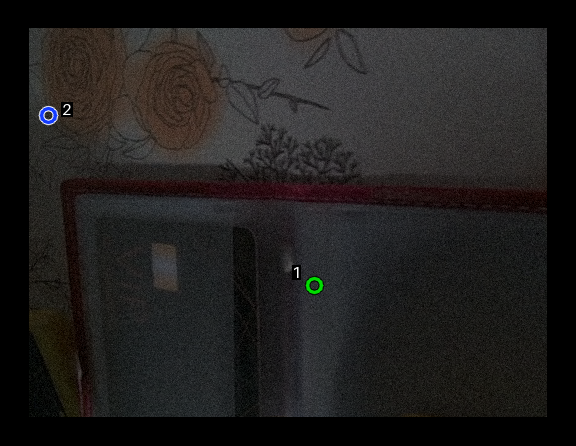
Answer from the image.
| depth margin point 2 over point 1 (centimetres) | 6.1 |
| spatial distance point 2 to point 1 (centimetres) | 11.1 |
